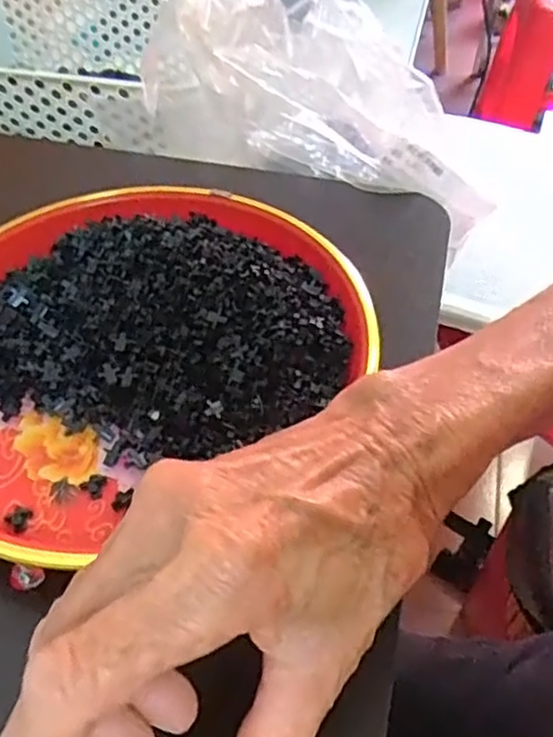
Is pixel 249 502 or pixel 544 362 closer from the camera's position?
pixel 249 502

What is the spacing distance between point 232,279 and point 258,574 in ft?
0.610

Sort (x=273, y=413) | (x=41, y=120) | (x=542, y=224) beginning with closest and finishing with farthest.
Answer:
(x=273, y=413) → (x=41, y=120) → (x=542, y=224)

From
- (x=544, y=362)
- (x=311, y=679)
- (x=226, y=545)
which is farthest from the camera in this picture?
(x=544, y=362)

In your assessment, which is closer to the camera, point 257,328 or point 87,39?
point 257,328

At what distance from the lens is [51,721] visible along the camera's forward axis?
0.155 m

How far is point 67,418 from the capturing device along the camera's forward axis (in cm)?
31.8

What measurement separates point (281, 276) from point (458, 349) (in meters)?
0.114

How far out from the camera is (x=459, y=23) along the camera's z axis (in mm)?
2226

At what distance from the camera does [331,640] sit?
0.615ft

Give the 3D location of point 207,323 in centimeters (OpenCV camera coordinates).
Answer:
(-3.2, -2.1, 31.9)

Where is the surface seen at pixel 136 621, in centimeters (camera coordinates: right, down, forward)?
(-3.1, 5.7, 16.0)

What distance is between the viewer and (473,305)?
2.581 ft

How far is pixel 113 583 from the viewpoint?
0.579ft

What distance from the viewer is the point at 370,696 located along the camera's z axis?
0.816 feet

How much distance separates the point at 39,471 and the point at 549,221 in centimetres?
95.4

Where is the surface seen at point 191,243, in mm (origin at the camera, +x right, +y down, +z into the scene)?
(-42, -62, 342)

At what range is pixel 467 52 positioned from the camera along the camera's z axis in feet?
7.303

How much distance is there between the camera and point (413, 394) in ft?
0.744

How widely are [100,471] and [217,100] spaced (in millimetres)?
242

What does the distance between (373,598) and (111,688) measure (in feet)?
0.235

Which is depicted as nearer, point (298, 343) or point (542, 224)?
point (298, 343)

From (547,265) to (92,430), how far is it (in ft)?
3.161
